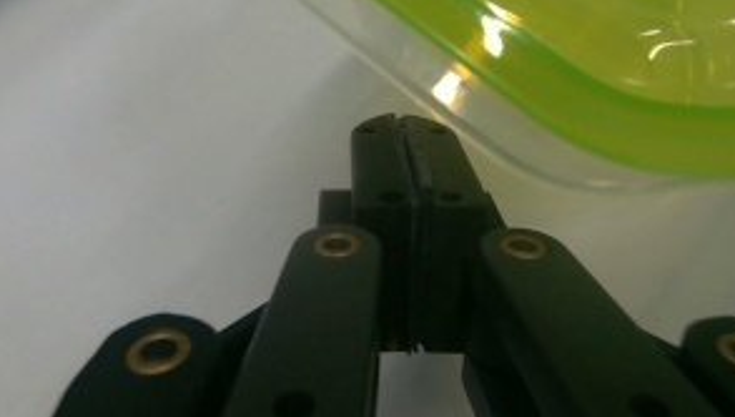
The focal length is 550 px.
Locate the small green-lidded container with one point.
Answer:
[633, 13]

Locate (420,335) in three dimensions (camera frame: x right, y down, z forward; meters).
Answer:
(0.008, 0.020, 0.088)

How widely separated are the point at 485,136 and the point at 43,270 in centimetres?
9.8

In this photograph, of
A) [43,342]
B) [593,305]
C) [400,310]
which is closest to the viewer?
[593,305]

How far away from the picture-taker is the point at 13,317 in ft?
0.371

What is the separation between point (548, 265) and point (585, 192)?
3.7 cm

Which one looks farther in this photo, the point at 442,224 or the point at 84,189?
the point at 84,189

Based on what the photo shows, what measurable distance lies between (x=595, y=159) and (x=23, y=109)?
131 millimetres

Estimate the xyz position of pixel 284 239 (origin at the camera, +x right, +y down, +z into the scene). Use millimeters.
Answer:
(-18, 7, 117)

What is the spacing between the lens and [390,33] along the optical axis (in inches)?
4.89

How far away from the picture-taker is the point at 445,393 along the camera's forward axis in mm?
105

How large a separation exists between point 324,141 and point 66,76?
2.64 inches

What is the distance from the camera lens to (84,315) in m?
0.113

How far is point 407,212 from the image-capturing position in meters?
0.085

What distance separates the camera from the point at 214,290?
0.374 ft

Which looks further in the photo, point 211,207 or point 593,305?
point 211,207

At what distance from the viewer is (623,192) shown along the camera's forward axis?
10.5cm

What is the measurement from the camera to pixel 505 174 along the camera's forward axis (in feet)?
0.362
